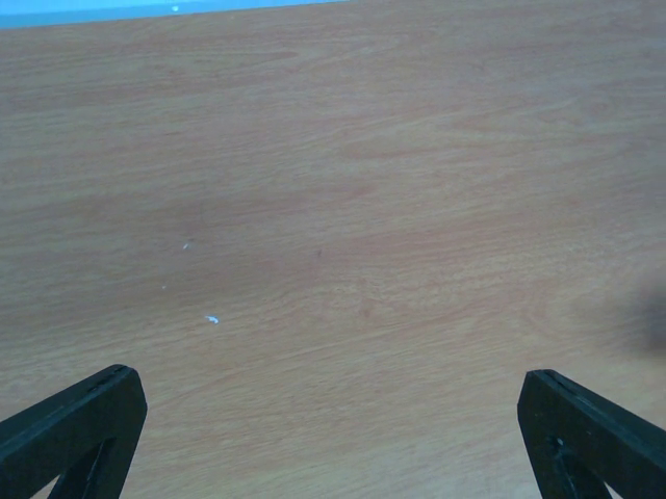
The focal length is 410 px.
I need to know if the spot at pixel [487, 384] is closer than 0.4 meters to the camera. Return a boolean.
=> True
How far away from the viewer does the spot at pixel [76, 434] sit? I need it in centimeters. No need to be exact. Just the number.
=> 7
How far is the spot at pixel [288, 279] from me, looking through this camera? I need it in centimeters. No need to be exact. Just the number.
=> 30
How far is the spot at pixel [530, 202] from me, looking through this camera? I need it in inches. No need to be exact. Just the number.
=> 14
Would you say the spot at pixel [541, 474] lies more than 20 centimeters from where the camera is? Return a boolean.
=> False
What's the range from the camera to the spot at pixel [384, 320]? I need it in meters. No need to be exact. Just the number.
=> 0.30
